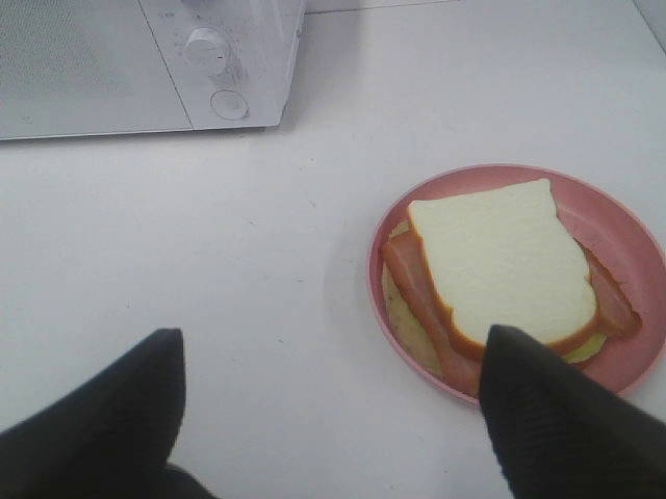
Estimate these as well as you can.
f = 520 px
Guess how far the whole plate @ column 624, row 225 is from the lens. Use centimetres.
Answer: 39.3 centimeters
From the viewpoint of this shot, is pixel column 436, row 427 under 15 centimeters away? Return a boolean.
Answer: False
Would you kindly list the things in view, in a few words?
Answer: Sandwich, pink plate, grey panel, dark gripper fingers
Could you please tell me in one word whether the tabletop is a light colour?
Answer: Yes
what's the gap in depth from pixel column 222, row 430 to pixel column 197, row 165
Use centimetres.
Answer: 17.4 centimeters
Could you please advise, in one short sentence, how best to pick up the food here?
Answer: Grip it gently from opposite sides and keep it level so that the filling doesn't slip out.
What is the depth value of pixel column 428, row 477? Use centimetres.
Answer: 32.6 centimeters
